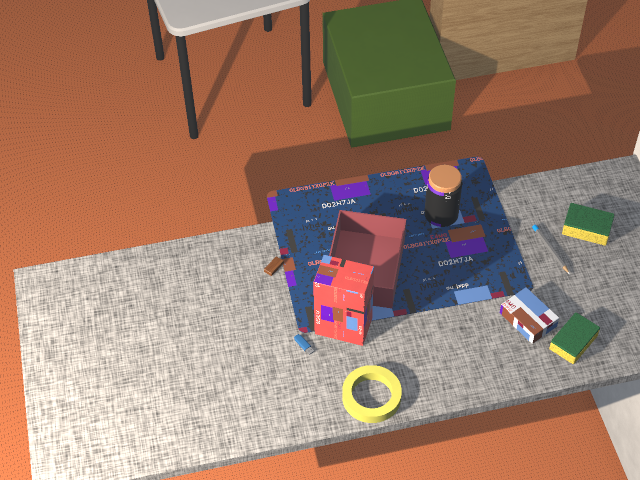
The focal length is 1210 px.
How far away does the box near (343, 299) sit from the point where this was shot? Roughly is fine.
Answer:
2.2 m
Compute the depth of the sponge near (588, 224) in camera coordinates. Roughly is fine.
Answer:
2.5 m
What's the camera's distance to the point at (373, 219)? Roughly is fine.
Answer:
2.5 m
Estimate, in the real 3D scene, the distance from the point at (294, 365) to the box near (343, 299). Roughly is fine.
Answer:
0.2 m
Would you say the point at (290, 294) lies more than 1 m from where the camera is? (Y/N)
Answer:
Y
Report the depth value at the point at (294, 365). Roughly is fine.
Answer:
2.3 m
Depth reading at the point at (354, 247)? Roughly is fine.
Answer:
2.5 m
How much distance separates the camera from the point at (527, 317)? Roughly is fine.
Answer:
2.3 m
